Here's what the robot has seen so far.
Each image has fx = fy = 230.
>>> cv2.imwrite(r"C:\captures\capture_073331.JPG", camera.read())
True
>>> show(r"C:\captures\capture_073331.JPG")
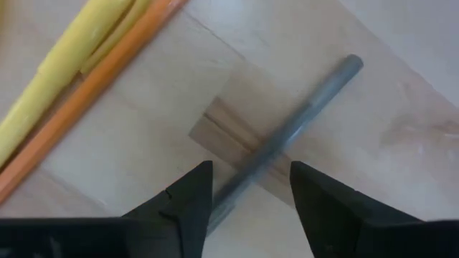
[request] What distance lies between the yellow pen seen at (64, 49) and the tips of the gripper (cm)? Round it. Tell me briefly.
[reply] Approximately 9cm.
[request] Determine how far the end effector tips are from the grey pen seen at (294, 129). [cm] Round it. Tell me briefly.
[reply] About 3cm from the grey pen seen at (294, 129).
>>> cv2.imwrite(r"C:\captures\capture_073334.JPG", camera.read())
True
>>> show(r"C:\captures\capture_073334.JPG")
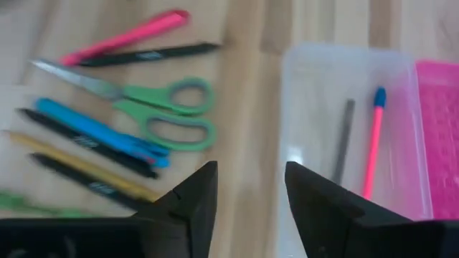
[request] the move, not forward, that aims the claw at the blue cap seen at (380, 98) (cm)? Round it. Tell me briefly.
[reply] About 15cm right and 0cm up.
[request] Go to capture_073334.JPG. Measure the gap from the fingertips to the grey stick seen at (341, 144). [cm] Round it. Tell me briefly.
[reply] Around 17cm, I'd say.
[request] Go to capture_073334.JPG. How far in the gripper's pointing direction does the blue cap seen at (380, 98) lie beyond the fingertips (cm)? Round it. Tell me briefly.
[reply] Something like 15cm.
